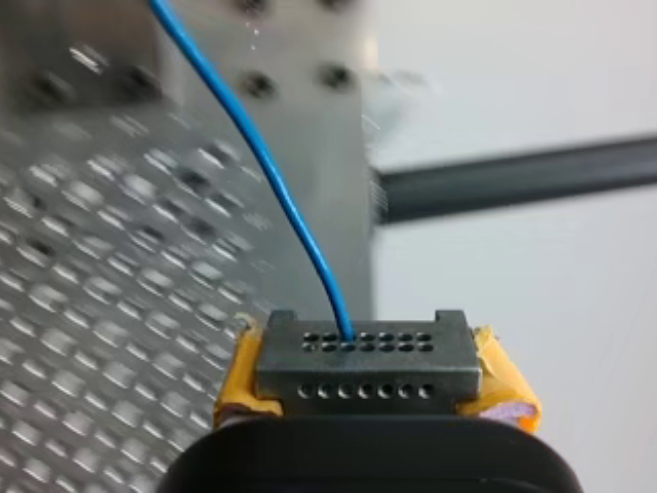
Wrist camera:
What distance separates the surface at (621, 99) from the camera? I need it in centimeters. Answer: About 30.1cm.
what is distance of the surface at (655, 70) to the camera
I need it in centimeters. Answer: I'd estimate 30.0cm.
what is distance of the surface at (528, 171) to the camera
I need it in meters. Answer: About 0.301m from the camera.
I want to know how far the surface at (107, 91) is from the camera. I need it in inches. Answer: I'd estimate 8.8in.
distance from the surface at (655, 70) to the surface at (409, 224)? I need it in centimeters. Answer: It comes to 14.3cm.
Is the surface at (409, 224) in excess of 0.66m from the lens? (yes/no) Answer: No
